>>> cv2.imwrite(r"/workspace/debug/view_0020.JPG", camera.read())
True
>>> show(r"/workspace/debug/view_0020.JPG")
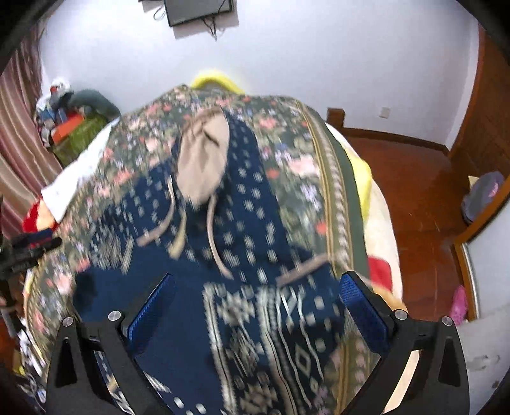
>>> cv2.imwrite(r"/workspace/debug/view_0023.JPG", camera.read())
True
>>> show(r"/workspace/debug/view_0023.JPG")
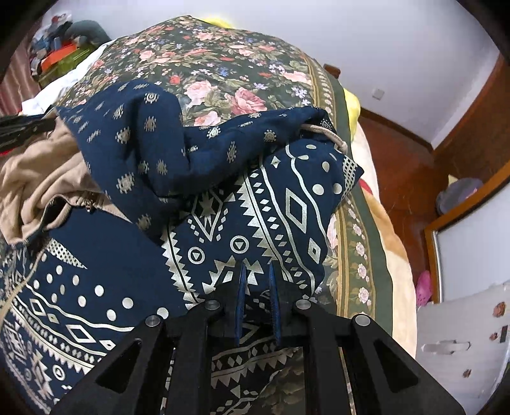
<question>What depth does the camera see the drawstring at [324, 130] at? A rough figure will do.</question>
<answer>143 millimeters</answer>
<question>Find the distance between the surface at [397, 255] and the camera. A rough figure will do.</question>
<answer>167 millimeters</answer>
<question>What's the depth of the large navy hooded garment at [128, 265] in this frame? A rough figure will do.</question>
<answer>112 millimeters</answer>
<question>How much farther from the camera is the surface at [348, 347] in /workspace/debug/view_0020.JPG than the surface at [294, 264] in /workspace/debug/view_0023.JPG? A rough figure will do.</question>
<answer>39 millimeters</answer>
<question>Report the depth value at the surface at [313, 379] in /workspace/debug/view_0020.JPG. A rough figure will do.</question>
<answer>120 millimeters</answer>
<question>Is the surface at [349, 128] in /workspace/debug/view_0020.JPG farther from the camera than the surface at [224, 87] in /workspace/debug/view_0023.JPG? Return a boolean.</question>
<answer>true</answer>
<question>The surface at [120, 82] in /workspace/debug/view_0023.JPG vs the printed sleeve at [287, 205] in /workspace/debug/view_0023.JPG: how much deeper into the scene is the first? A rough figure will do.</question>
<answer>88 millimeters</answer>
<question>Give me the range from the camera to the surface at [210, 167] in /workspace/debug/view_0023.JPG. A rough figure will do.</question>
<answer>111 millimeters</answer>
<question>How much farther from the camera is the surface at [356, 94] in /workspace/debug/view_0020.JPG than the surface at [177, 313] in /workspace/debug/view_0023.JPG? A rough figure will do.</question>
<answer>963 millimeters</answer>
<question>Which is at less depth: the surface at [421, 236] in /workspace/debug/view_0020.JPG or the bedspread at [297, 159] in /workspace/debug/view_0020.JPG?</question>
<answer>the bedspread at [297, 159] in /workspace/debug/view_0020.JPG</answer>
